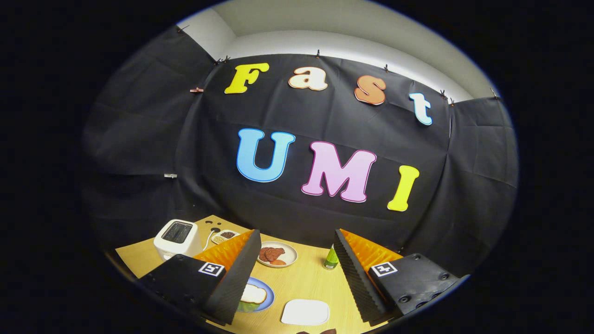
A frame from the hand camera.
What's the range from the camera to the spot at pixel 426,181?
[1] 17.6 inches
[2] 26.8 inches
2
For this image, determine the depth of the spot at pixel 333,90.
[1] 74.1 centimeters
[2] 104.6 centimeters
1
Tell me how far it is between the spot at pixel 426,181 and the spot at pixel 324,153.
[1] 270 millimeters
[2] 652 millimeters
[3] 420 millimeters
2
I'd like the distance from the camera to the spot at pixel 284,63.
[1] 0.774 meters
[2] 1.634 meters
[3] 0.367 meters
1
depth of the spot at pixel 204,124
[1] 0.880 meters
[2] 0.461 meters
1
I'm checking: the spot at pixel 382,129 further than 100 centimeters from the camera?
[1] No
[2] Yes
1
